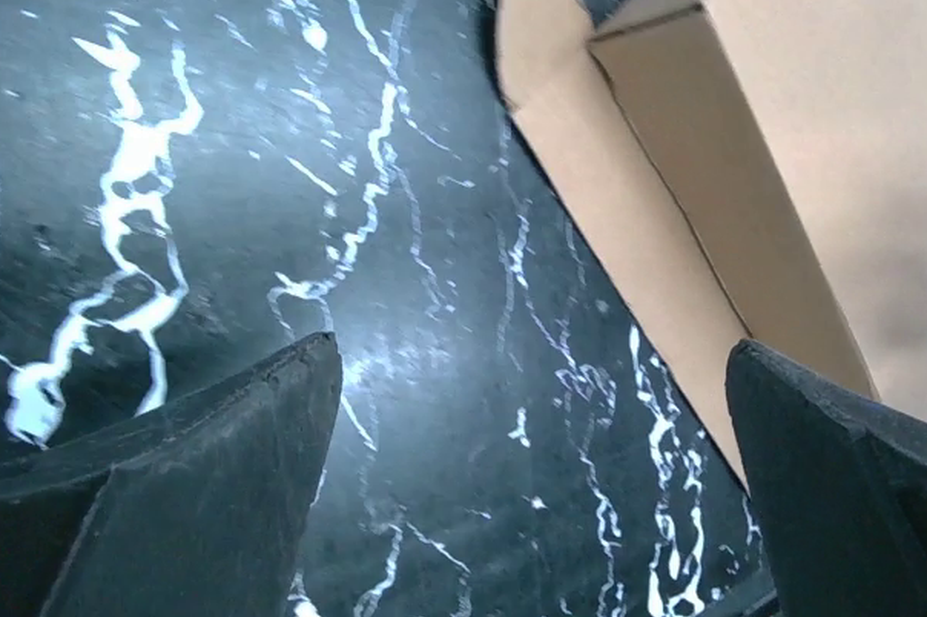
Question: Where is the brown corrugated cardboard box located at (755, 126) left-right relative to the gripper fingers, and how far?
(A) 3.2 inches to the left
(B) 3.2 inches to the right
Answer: B

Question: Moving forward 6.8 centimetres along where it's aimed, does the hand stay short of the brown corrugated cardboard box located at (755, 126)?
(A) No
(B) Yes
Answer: B

